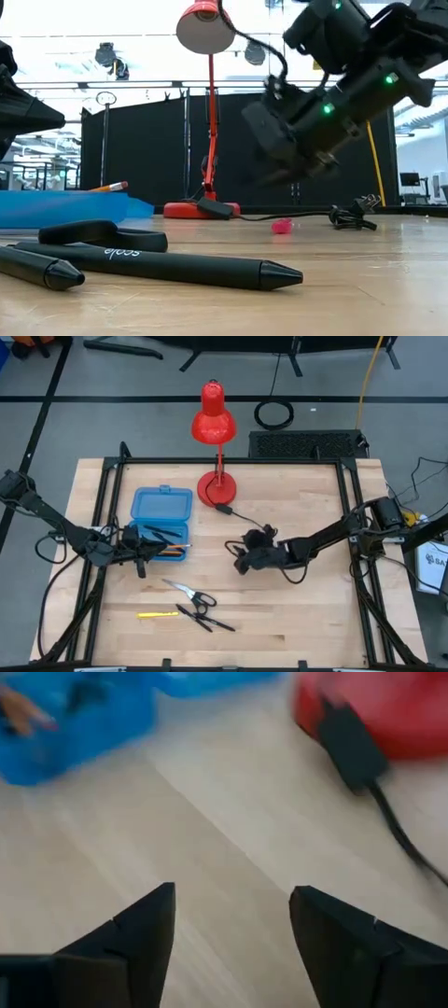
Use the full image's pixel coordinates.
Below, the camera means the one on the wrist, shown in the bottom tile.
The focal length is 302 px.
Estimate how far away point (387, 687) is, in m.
0.209
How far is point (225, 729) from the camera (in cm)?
24.5
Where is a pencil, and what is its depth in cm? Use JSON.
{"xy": [19, 707], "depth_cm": 26.4}
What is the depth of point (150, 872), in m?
0.171
